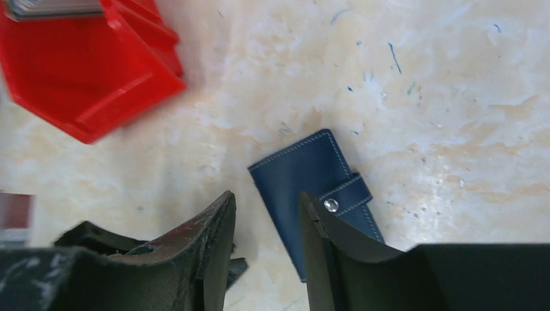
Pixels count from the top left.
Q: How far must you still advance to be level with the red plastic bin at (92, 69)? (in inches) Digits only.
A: 6.6
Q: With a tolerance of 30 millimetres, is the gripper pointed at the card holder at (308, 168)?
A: No
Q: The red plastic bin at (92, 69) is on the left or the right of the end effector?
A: left
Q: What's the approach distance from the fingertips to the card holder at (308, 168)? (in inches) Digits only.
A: 2.1
